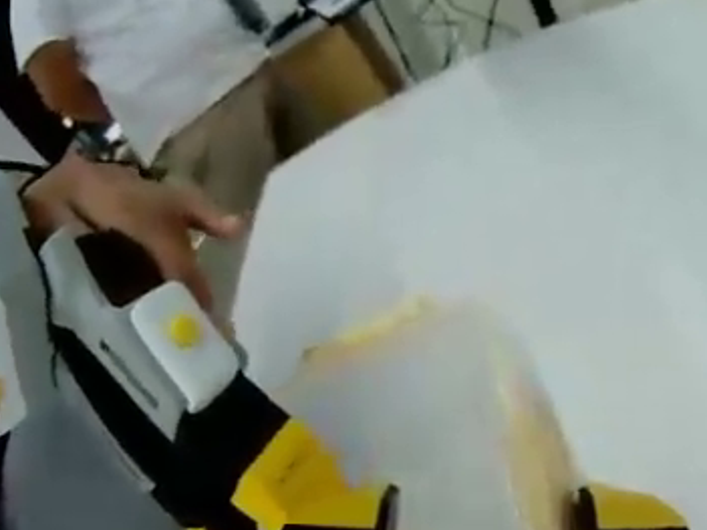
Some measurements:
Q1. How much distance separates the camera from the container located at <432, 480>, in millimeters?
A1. 190 millimeters.

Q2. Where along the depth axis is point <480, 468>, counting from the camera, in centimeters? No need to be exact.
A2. 18 centimeters.

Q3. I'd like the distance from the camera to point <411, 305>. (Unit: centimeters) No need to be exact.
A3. 27 centimeters.

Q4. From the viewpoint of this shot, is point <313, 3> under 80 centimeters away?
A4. Yes.

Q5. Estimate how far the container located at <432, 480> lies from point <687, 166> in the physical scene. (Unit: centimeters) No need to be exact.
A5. 24 centimeters.

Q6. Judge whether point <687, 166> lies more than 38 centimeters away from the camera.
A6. No.

